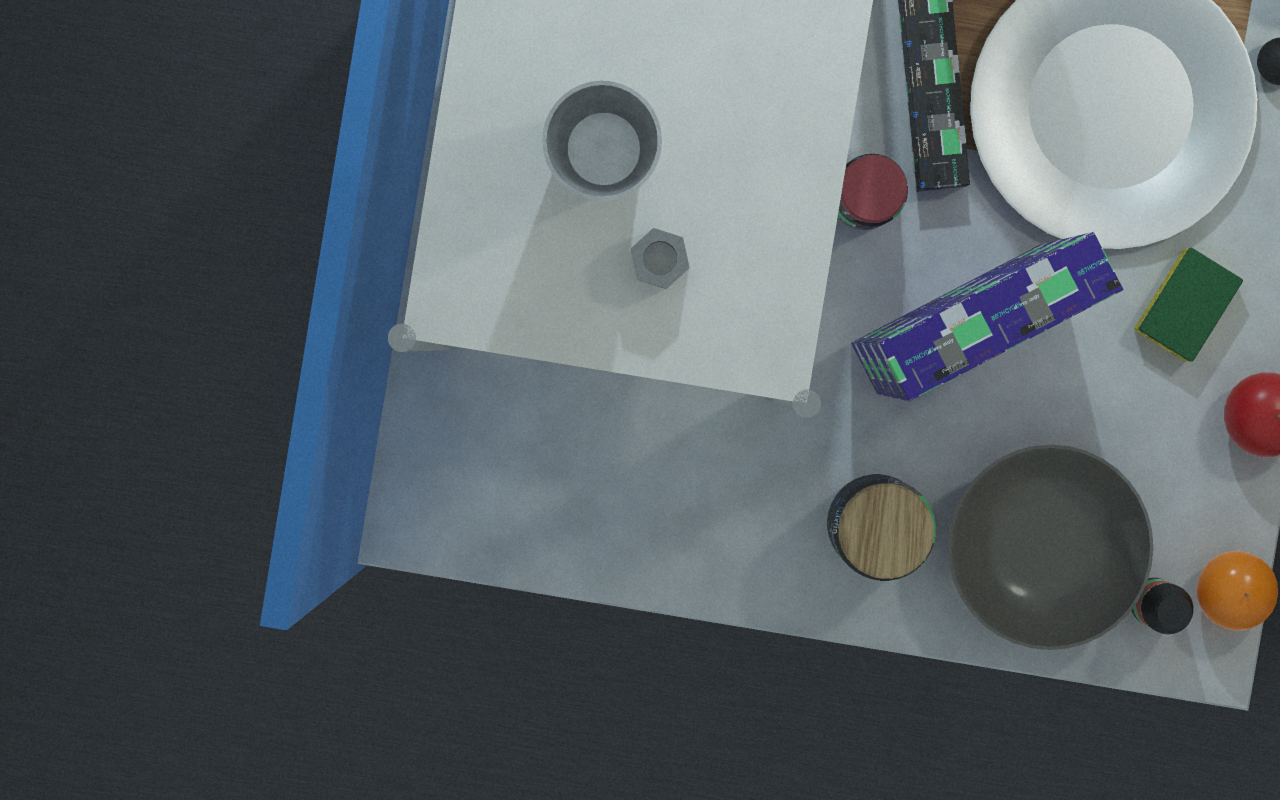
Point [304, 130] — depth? 10.1 ft.
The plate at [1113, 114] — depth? 7.7 ft.
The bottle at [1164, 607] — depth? 7.4 ft.
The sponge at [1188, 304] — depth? 7.6 ft.
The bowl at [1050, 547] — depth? 7.7 ft.
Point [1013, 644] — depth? 7.7 ft.
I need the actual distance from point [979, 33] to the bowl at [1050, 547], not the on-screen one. 1.5 ft.
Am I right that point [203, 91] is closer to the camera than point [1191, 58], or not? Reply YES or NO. NO.
